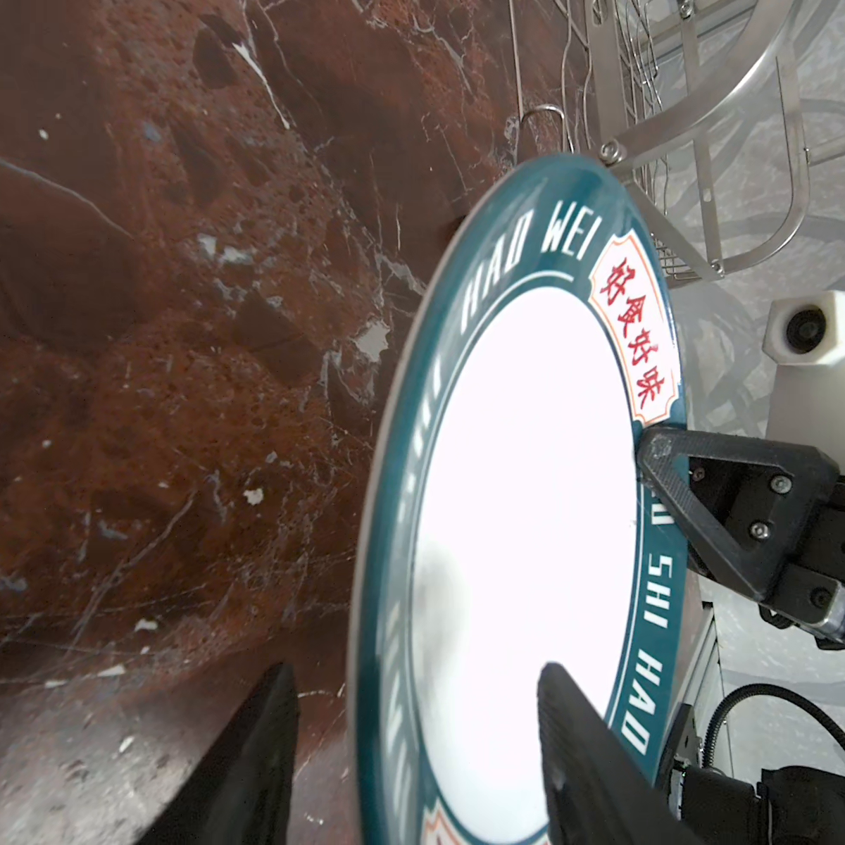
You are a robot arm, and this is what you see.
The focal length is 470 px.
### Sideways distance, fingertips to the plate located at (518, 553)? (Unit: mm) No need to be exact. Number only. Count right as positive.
27

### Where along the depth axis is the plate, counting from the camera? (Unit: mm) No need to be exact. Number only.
134

